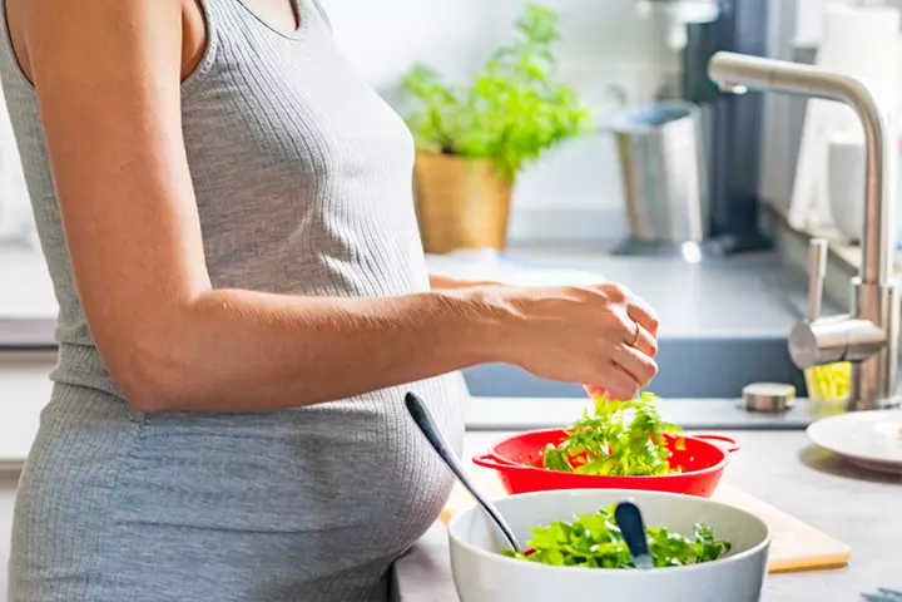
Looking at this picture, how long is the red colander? The estimated length of the red colander is 0.2 meters.
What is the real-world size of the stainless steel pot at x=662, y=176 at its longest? The maximum extent of the stainless steel pot at x=662, y=176 is roughly 0.2 meters.
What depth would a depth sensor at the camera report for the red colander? The camera is separated from the red colander by 1.9 meters.
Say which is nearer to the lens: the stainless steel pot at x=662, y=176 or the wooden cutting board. Of the stainless steel pot at x=662, y=176 and the wooden cutting board, the one in front from the camera's view is the wooden cutting board.
